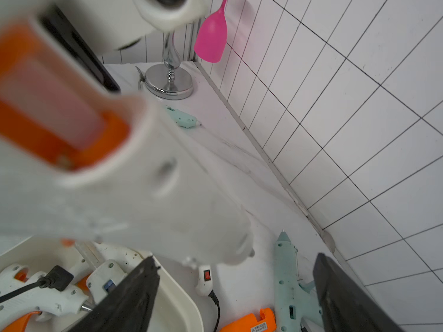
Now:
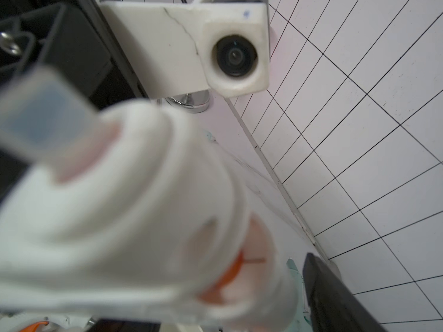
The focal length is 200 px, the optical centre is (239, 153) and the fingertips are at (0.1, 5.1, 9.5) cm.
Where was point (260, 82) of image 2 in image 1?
[195, 6]
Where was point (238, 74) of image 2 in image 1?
[171, 1]
